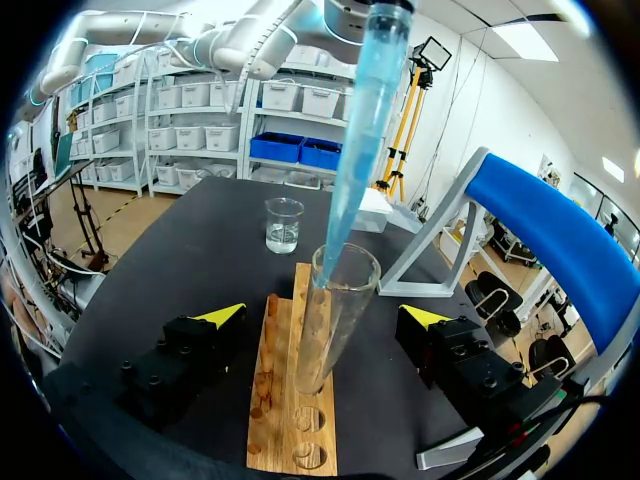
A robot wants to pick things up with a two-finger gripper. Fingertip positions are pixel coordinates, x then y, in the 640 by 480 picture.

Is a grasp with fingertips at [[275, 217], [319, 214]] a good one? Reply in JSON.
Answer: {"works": false, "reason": "finger_hits_object"}

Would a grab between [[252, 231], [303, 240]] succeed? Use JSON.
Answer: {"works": false, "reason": "slips"}

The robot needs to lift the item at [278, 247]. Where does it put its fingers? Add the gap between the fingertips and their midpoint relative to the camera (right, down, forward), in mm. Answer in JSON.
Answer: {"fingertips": [[258, 218], [307, 224]], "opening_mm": 86, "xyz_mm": [-73, -22, 363]}

